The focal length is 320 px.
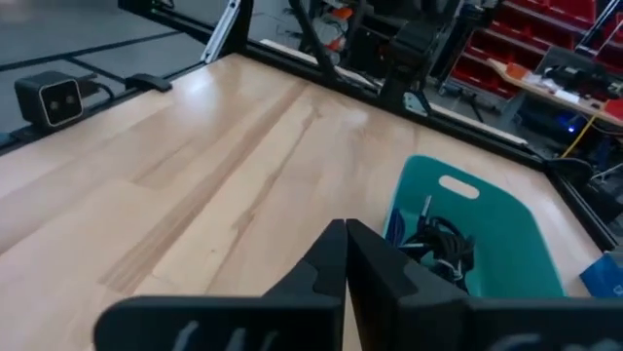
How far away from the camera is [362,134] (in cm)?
54.5

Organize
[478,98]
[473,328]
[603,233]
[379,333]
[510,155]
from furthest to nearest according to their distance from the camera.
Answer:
[478,98], [510,155], [603,233], [379,333], [473,328]

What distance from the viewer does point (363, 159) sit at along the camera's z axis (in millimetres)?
477

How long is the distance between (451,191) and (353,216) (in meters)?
0.120

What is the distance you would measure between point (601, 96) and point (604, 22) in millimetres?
1644

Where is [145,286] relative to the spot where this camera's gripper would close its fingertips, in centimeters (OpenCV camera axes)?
(-13.2, 6.0, 11.9)

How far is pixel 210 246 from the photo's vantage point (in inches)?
10.74

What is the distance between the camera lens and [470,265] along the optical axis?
0.982ft

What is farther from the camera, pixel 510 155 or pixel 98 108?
pixel 510 155

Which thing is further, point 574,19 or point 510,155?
point 574,19

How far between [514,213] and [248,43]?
0.615 metres

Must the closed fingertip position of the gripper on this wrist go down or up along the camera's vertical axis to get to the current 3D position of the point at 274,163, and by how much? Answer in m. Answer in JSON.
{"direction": "up", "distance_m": 0.037}

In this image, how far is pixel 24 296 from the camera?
20.1 cm

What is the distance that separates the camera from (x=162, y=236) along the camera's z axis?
0.265m

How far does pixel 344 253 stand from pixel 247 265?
209mm

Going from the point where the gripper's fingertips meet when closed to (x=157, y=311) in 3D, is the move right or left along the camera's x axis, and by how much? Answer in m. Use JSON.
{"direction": "left", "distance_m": 0.028}

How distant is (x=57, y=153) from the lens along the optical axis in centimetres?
30.4

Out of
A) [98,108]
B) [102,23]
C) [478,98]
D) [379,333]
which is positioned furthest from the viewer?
[478,98]

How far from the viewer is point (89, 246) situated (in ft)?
0.786

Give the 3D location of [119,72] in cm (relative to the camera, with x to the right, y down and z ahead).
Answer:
(-135.8, -73.8, 220.6)

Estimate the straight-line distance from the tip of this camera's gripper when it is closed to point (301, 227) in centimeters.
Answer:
21.9

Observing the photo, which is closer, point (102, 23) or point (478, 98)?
point (102, 23)

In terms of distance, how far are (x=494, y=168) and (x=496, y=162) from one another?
0.033m

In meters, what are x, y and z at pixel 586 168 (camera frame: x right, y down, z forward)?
(0.552, -0.020, 0.631)

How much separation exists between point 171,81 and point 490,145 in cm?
62.2

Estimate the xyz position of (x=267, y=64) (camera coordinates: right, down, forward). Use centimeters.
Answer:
(-9.7, -24.2, 67.7)

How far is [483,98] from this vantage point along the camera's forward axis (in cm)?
408.2
